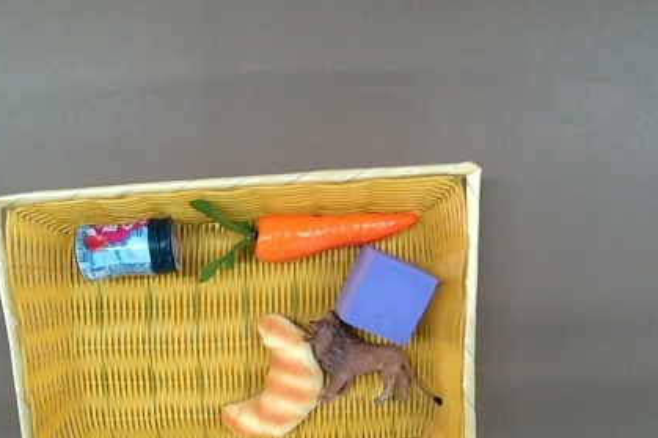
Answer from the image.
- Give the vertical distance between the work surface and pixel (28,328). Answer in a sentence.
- It's 4.9 cm up.
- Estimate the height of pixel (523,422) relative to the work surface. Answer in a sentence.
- It's 0.0 cm up.
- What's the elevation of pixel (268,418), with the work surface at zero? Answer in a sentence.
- Its height is 3.3 cm.
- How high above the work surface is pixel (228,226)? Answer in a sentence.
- It's 2.0 cm up.
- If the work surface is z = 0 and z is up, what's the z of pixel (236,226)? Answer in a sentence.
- Its height is 1.8 cm.
